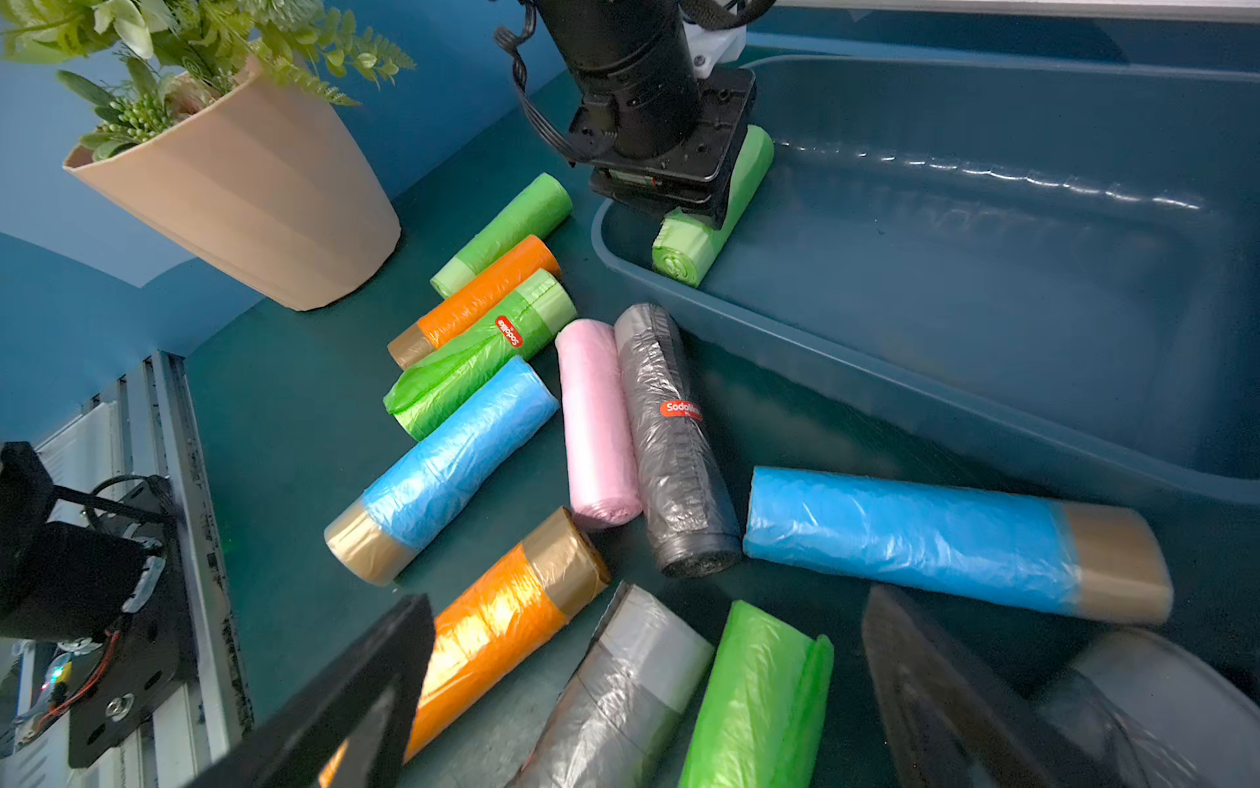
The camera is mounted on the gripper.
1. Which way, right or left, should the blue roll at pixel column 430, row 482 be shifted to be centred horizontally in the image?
right
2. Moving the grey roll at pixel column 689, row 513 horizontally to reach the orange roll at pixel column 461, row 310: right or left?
left
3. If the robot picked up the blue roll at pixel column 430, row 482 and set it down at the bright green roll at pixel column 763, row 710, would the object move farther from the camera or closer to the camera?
closer
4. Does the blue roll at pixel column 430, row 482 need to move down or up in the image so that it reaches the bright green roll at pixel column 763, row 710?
down
